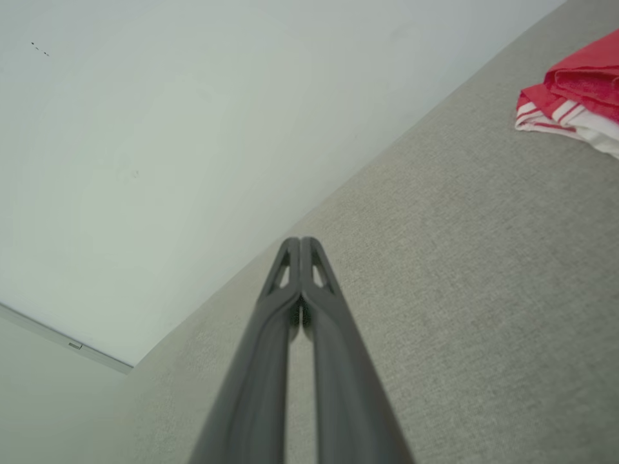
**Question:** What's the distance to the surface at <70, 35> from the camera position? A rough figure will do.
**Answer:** Approximately 53 centimetres.

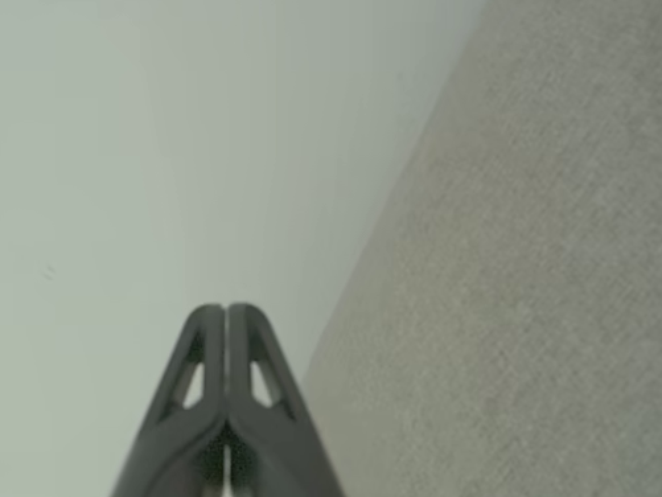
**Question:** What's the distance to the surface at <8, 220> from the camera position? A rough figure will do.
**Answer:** Approximately 66 centimetres.

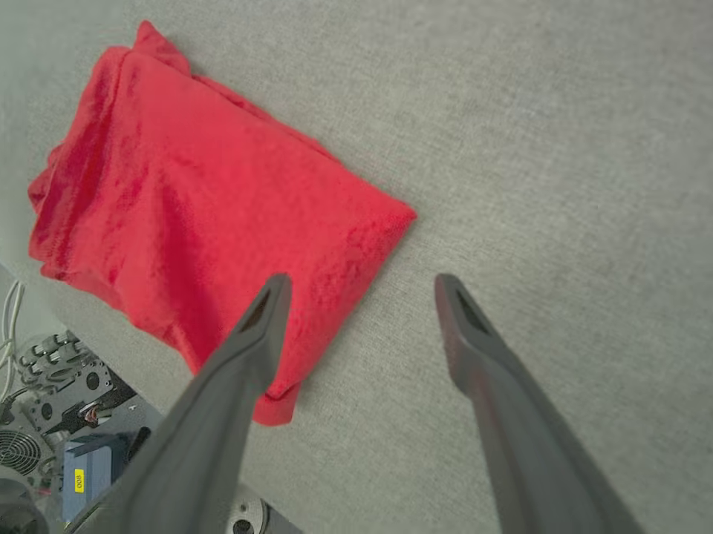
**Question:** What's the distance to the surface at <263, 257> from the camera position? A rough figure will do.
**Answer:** Approximately 20 centimetres.

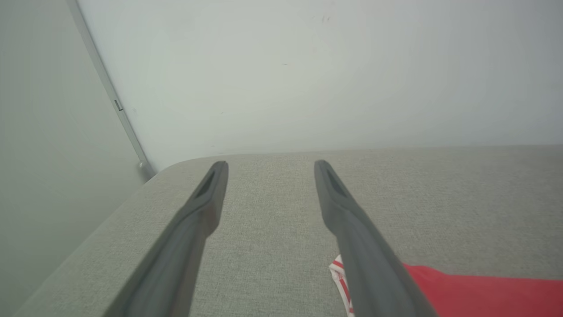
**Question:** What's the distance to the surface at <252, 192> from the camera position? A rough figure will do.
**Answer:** Approximately 36 centimetres.

